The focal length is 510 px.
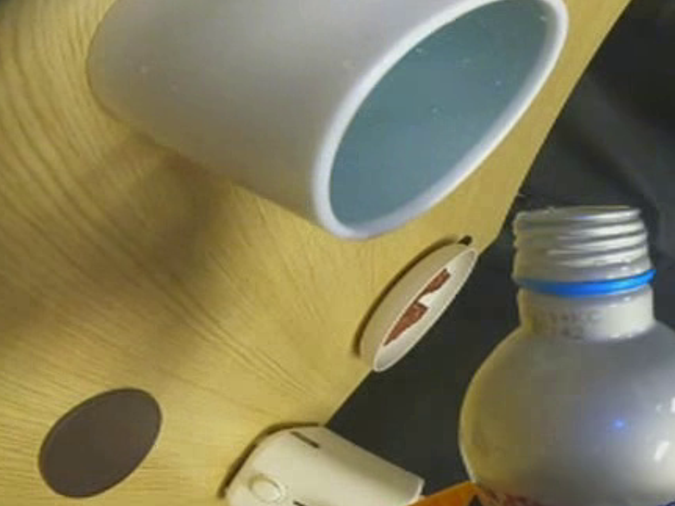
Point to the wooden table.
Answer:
(33,235)

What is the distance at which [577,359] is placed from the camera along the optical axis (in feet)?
0.286

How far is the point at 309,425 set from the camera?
0.610 meters

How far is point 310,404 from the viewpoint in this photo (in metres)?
0.565

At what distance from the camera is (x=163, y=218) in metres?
0.201

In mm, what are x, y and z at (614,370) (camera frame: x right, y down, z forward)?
(50, 25, 83)

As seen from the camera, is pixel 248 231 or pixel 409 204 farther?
pixel 248 231

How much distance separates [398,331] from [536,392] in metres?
0.518

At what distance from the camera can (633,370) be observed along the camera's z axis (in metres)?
0.081

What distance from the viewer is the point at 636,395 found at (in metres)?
0.078

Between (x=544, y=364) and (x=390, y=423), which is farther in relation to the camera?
(x=390, y=423)

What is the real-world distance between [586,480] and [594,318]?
0.036 meters

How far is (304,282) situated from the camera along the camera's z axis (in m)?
0.362

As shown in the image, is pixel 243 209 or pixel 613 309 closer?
pixel 613 309

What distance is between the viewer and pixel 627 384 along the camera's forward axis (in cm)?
8.0

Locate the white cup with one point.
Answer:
[331, 71]

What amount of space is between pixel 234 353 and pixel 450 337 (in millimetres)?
627

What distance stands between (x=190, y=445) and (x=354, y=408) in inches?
20.65

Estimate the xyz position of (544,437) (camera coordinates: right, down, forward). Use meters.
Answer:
(0.036, 0.040, 0.085)
